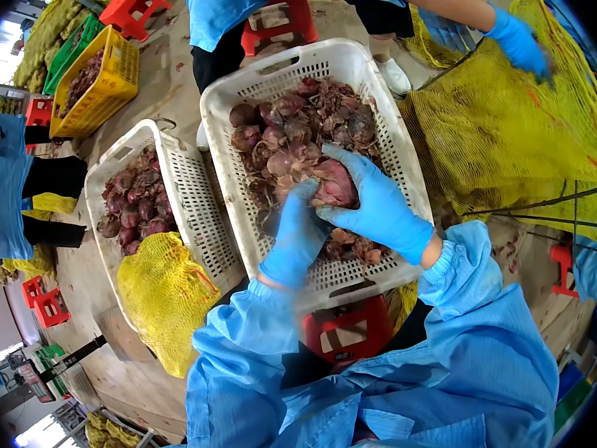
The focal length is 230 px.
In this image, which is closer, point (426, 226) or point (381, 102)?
point (426, 226)

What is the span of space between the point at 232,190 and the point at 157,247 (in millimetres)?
244

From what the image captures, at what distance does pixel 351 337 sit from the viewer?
786 mm

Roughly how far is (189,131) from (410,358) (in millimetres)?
993

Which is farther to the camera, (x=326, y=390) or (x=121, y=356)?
(x=121, y=356)

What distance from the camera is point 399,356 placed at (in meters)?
0.358

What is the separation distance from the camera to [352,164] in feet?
0.883

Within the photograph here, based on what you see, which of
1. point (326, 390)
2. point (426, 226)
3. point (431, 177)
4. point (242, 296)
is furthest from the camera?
point (431, 177)

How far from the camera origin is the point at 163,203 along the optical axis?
22.61 inches

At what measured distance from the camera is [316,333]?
26.53 inches

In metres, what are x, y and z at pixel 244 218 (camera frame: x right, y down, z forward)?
(-0.122, -0.012, 0.516)

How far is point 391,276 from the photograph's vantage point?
1.628ft

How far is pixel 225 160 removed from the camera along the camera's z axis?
19.58 inches

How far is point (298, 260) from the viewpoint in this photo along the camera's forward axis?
11.60 inches

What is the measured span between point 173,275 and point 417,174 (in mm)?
591

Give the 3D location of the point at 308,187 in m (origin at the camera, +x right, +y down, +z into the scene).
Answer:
(0.011, -0.042, 0.263)

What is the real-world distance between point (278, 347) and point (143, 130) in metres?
0.644

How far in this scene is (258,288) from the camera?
0.295 metres

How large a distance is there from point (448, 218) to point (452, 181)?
25.8 centimetres

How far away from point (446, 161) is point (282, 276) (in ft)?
1.631

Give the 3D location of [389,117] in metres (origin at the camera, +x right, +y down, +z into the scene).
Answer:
(0.204, -0.235, 0.442)

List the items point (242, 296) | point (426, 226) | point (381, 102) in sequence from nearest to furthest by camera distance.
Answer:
point (426, 226) < point (242, 296) < point (381, 102)
